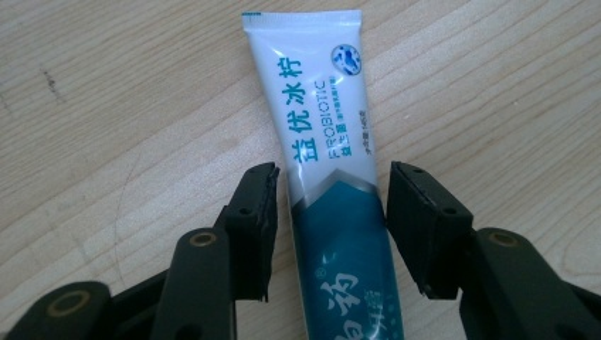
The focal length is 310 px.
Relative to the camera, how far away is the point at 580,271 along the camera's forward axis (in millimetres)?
121

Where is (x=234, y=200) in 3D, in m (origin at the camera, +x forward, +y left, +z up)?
(0.078, 0.017, -0.008)

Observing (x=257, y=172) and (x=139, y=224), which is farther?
(x=139, y=224)

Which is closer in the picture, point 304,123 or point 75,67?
point 304,123

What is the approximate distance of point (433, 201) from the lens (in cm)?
7.3

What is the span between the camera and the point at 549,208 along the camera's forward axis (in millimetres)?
122

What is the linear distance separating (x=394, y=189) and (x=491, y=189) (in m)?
0.059

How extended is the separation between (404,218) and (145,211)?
10.2cm

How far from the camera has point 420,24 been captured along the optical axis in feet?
0.410

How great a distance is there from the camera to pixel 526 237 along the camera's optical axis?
12.2cm

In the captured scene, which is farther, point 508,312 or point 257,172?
point 257,172

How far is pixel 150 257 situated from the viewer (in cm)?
12.6

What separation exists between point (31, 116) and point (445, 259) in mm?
163

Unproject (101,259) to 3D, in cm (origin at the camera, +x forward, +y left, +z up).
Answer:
(12.6, 8.3, -3.7)

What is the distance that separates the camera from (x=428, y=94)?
0.124 m

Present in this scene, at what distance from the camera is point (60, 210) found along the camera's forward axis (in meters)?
0.127

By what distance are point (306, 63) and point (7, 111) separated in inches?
5.14

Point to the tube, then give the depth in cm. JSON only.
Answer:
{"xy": [333, 184], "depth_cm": 8.8}
